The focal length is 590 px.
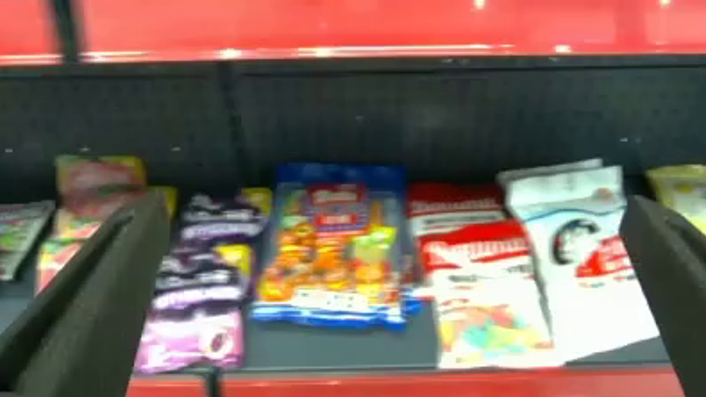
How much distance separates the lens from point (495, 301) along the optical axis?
0.605 metres

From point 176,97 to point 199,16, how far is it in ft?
1.350

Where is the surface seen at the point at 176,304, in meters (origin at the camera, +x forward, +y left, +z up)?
(0.618, 0.190, -0.114)

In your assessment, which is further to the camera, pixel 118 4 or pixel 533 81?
pixel 533 81

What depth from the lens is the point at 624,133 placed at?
0.742 meters

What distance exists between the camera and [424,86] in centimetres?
68.6

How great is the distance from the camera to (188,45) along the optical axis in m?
0.306

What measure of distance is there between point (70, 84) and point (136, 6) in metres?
0.437

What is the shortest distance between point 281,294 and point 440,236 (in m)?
0.188

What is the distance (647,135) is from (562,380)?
1.138 feet

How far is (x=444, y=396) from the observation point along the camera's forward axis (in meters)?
0.584

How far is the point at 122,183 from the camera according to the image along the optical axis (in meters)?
0.759

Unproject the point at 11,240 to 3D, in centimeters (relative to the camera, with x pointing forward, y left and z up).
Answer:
(70.1, 41.2, -5.1)

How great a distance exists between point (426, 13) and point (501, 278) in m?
0.376

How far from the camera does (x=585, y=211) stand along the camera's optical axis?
26.23 inches

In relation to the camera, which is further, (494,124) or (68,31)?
(494,124)

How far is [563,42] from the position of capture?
1.007 ft

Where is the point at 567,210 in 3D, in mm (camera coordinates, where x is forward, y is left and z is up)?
(667, -243, -14)

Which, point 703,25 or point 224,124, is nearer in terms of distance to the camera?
point 703,25

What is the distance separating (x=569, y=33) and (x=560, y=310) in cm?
37.6

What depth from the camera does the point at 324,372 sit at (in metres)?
0.574
